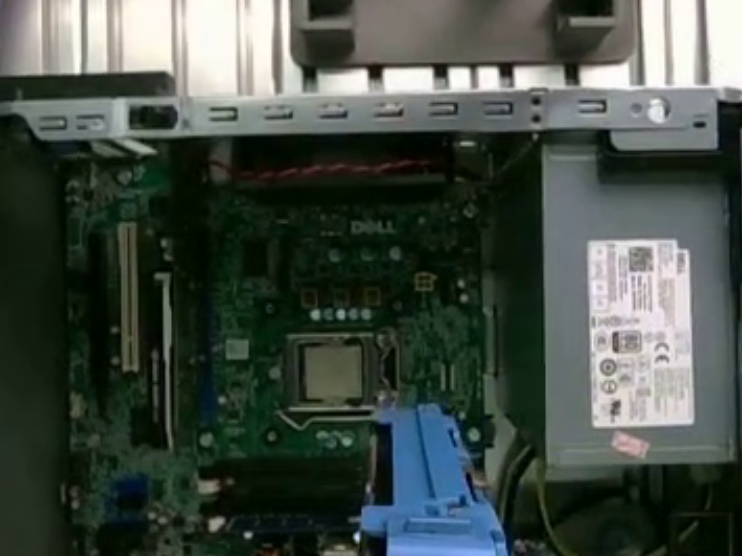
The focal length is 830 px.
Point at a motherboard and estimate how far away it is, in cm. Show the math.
Position in the image: (245, 316)
Edge pixels: (69, 362), (482, 359)
Apparent size = sqrt((482 - 69)^2 + (362 - 359)^2) = 413 px
Physical size ≈ 24.2 cm
Distance from the camera = focal length * physical size / apparent size = 830 * 24.2 / 413 = 48.6 cm
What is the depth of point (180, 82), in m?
0.50
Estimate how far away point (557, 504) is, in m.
0.49
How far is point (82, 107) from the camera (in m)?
0.33
